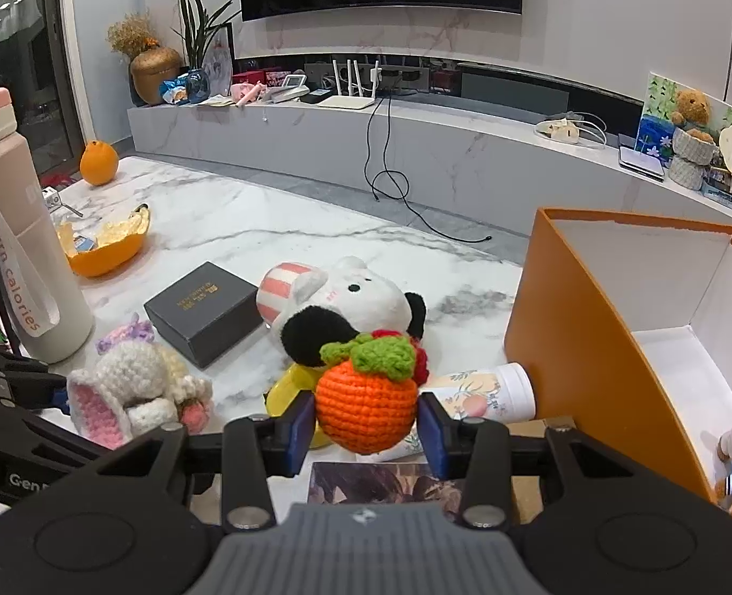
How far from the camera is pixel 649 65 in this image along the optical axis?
86.1 cm

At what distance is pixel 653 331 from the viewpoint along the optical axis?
0.965ft

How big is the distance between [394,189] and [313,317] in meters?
1.22

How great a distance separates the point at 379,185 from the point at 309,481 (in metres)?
1.30

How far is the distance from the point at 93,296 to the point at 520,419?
41.7 centimetres

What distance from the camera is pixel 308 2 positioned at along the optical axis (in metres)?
1.25

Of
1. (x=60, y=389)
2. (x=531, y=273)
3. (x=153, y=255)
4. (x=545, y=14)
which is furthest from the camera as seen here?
(x=545, y=14)

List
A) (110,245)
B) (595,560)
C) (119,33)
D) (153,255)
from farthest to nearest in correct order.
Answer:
(119,33)
(153,255)
(110,245)
(595,560)

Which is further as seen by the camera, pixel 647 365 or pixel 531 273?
pixel 531 273

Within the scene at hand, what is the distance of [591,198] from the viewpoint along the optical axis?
1.01 metres

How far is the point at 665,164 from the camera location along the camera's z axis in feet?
3.20

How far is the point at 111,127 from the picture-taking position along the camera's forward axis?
209.1cm

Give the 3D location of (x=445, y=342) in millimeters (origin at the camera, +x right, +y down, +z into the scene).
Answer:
(61, 34, 304)

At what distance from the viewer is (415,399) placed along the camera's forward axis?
138 mm

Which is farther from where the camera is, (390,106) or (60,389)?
(390,106)

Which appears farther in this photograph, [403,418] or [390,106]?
[390,106]

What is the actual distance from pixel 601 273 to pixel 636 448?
0.16m

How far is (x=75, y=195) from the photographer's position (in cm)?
61.3

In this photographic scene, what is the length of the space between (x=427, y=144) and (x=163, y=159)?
155.9 cm

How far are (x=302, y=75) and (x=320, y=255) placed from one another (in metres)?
1.50

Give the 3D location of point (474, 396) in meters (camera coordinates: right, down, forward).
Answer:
(0.066, 0.059, 0.231)

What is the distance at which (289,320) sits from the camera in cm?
22.6

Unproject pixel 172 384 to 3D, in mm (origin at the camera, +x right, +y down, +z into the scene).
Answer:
(-92, 41, 173)
